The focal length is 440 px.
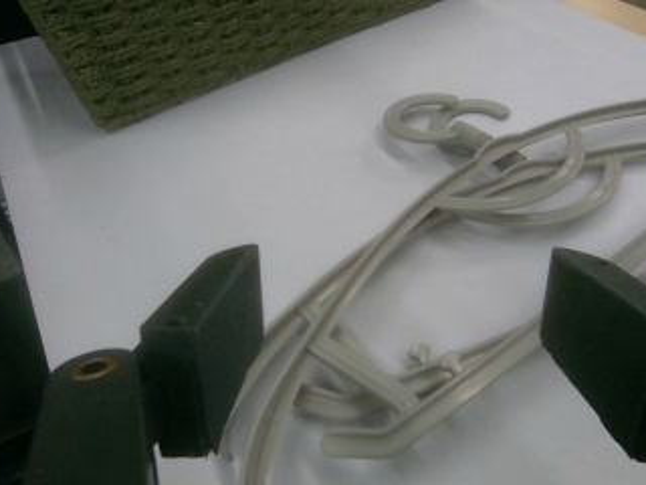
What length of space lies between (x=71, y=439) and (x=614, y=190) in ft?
0.930

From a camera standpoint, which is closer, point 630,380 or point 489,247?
point 630,380

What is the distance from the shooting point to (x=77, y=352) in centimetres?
23.0

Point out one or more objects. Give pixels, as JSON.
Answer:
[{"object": "hangers", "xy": [501, 190]}]

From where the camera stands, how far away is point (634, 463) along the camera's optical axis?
0.166 metres

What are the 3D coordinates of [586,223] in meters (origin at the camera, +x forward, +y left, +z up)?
(0.243, -0.154, 0.011)

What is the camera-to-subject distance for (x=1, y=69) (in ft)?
1.354

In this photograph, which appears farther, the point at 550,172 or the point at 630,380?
the point at 550,172

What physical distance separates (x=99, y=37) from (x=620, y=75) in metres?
0.385

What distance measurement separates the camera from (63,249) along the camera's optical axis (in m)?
0.275

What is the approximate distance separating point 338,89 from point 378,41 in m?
0.082

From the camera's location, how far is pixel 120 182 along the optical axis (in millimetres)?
307

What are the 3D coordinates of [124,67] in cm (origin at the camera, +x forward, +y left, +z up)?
(31.9, 13.8, 12.2)

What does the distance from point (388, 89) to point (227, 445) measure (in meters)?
0.276

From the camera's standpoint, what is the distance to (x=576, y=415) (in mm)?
180

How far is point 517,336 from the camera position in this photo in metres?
0.184

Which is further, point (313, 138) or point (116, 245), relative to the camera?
point (313, 138)

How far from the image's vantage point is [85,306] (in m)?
0.248
